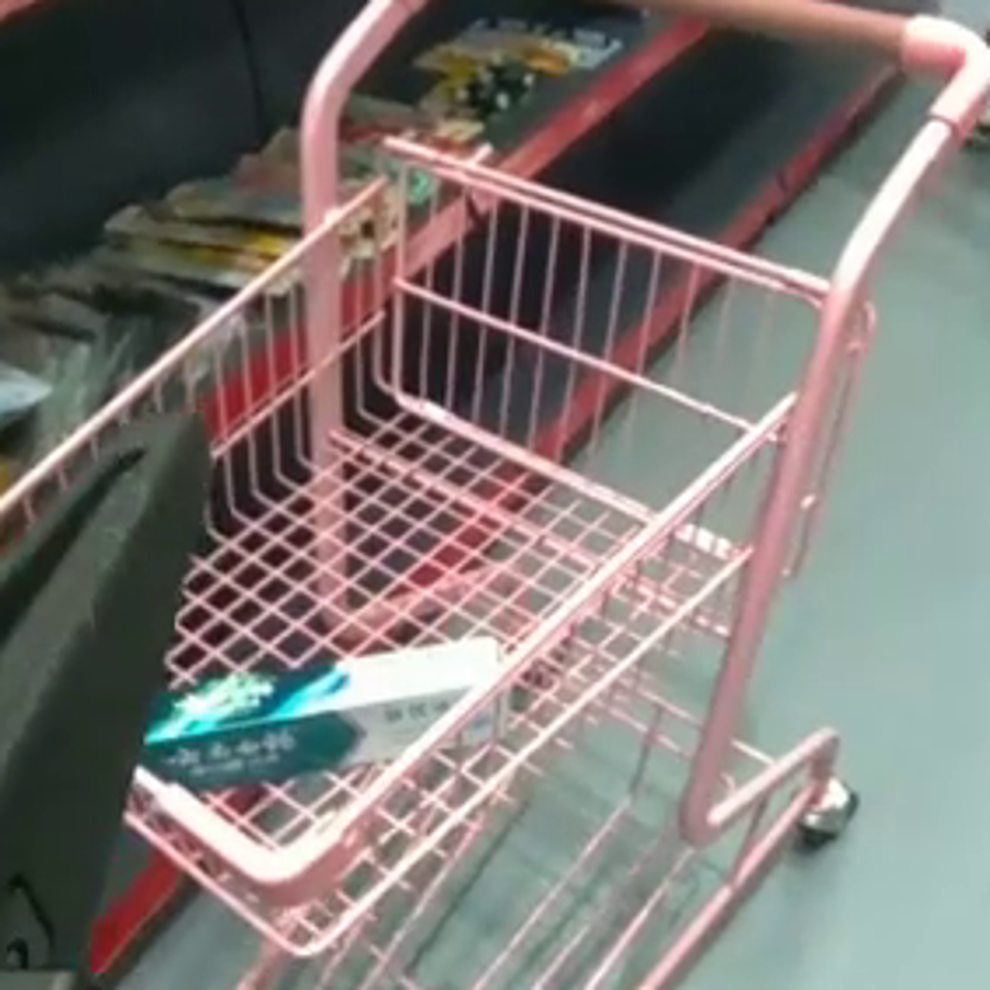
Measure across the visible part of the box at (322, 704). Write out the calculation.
Actual span ≈ 5.8 cm
Edge pixels: (317, 669), (332, 766)
Apparent span = √((332 − 317)² + (766 − 669)²) = 98 px
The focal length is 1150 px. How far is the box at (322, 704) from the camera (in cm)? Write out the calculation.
Distance = focal length × actual span / apparent span = 1150 × 5.8 / 98 = 68.1 cm
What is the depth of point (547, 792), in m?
1.303
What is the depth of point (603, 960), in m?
1.168
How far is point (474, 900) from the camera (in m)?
1.226
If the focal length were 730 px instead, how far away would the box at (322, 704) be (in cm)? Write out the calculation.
Distance = focal length × actual span / apparent span = 730 × 5.8 / 98 = 43.2 cm
